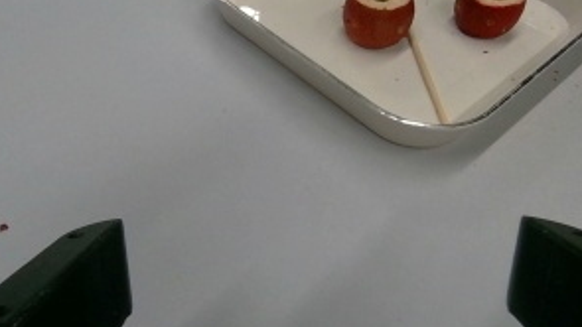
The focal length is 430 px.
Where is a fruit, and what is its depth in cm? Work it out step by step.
Pixel: (379, 12)
Edges: (344, 13), (413, 13)
Apparent span = 413 - 344 = 69 px
Physical span: about 3.0 cm
Depth = focal length * physical span / apparent span = 430 * 3.0 / 69 = 18.7 cm
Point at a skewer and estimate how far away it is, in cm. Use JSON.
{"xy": [427, 73], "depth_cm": 18.5}
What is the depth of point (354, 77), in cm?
18.5
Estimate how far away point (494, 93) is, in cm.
18.2
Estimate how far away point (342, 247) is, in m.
0.14
